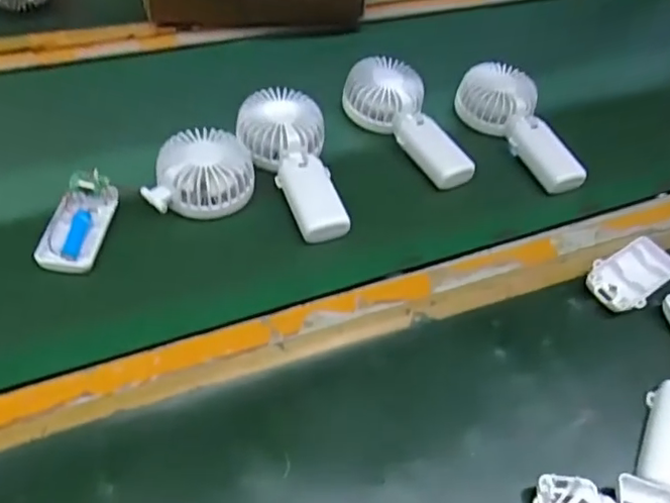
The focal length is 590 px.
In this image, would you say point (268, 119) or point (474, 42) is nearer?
point (268, 119)

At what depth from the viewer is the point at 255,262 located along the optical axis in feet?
1.888

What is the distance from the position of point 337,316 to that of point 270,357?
0.068 metres

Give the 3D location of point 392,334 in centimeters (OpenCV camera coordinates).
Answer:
(4.6, 6.7, 47.5)

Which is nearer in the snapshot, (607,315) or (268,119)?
(607,315)

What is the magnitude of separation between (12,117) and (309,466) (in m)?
0.472

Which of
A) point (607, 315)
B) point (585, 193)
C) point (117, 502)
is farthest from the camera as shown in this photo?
point (585, 193)

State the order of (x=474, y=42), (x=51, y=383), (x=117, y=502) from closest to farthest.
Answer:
1. (x=117, y=502)
2. (x=51, y=383)
3. (x=474, y=42)

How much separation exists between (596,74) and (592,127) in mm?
129

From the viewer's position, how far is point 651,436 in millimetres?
450

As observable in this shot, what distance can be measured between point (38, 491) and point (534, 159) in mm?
533

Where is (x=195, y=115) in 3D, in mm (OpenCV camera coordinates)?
(-162, -157, 688)

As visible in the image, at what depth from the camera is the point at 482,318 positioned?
19.64 inches

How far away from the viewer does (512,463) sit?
0.427m

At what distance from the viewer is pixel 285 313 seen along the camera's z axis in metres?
0.483

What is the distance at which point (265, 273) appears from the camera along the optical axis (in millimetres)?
574

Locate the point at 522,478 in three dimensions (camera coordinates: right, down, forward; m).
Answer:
(0.133, 0.161, 0.422)

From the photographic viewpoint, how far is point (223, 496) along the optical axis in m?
0.386

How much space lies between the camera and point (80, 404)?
41.3 centimetres

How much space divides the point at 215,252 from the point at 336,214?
12.6 centimetres

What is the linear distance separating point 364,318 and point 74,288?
27.0cm

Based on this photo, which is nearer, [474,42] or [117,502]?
[117,502]

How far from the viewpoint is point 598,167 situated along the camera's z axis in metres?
0.673
